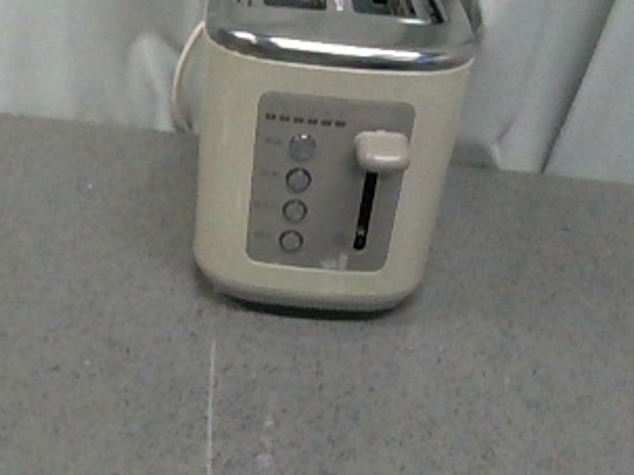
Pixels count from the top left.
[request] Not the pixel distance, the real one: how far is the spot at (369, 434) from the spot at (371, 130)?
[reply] Roughly 0.164m.
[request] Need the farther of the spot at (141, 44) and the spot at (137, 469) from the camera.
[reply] The spot at (141, 44).
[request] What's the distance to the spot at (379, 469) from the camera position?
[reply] Roughly 0.436m.
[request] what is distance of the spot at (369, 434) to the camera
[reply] Roughly 0.456m.
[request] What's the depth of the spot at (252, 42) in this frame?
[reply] Roughly 0.440m.
